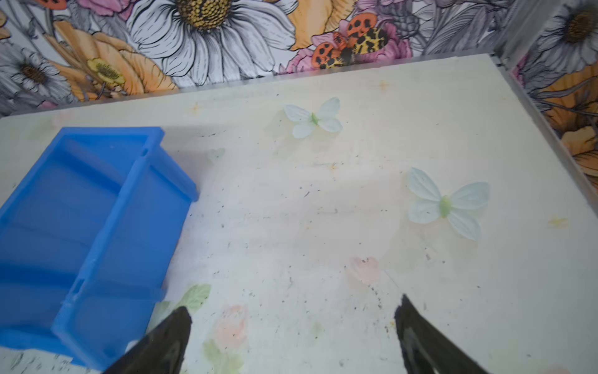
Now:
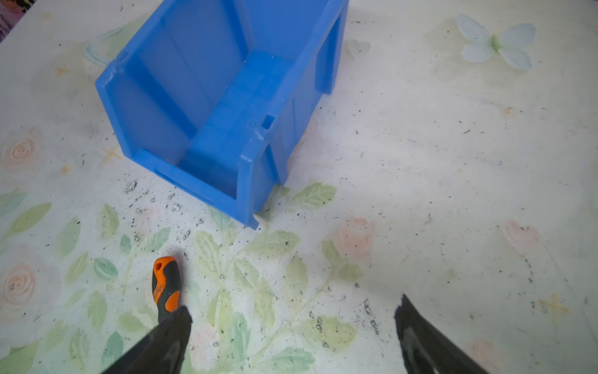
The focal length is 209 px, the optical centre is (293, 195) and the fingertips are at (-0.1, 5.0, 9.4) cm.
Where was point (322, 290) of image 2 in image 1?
out of view
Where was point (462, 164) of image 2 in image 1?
[308, 223]
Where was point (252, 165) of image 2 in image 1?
[66, 329]
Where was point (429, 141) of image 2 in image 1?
[280, 212]
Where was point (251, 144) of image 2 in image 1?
[62, 312]
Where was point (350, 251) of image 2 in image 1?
[229, 343]
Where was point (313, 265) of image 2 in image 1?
[197, 372]
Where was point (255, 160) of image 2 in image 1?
[70, 323]
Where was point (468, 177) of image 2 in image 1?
[315, 232]
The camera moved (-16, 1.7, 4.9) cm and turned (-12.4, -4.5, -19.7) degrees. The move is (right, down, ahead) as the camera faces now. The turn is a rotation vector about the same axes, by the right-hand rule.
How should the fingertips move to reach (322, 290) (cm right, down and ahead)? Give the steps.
Match in image 1: out of view, so can't triangulate
Depth ≈ 22.4 cm
Right of the camera ≈ 3.1 cm
Down from the camera ≈ 9.4 cm
Offset = (right, down, depth) − fingertips = (3.1, 9.4, 22.4) − (-0.1, 5.0, 9.4) = (3.2, 4.4, 13.0) cm
Would closing now pinch that exact spot? no
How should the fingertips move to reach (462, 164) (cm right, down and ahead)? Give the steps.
Match in image 1: (308, 223)
Lens distortion: small
Without the rotation = (308, 223) rotated by (12.4, 4.5, 19.7) degrees = (322, 185)
Disparity in x = 322 − 462 = -140 px
Pixels from centre = 322 − 293 = 29 px
Depth = (focal length × move right − pixels from centre × move ahead) ÷ disparity = (209 × (-16) − 29 × 4.9) ÷ (-140) = (-3344 − 142.1) ÷ (-140) = -3486.1 ÷ (-140) = 24.9 cm
Right of the camera ≈ 20.1 cm
Down from the camera ≈ -3.5 cm
Offset = (right, down, depth) − fingertips = (20.1, -3.5, 24.9) − (-0.1, 5.0, 9.4) = (20.2, -8.5, 15.5) cm
Would closing now pinch that exact spot? no
